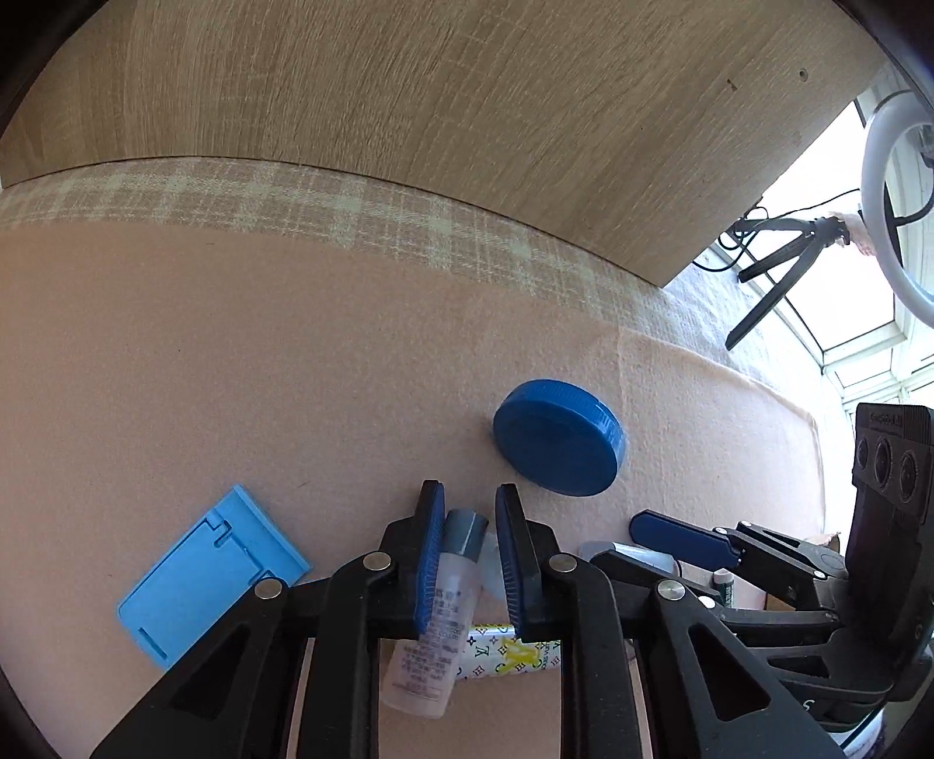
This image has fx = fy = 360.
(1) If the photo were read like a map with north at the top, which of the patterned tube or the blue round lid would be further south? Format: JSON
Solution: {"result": "the patterned tube"}
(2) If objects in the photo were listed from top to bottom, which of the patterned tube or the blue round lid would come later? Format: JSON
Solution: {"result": "the patterned tube"}
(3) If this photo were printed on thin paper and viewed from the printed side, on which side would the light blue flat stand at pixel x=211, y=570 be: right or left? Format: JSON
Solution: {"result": "left"}
